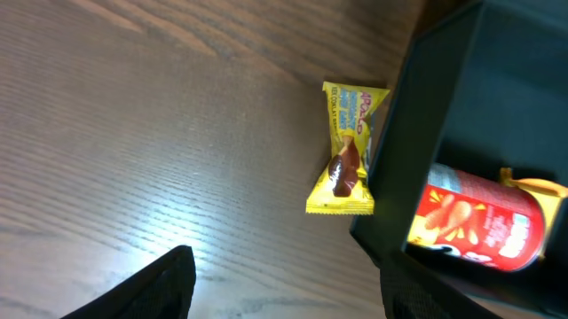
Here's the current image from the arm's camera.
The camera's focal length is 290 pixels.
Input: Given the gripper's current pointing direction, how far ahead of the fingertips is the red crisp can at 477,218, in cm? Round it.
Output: 9 centimetres
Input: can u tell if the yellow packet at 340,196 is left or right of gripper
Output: Right
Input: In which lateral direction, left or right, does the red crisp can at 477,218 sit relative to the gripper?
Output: Right
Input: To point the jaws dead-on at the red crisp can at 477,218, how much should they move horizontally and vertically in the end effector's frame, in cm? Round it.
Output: 13 centimetres right / 5 centimetres down
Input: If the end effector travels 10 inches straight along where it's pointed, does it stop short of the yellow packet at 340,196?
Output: No
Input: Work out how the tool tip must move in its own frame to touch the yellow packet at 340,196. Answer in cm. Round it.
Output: 4 centimetres right / 5 centimetres down / 12 centimetres forward
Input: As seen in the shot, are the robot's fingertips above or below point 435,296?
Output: Above
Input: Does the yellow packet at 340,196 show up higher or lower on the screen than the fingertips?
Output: Higher
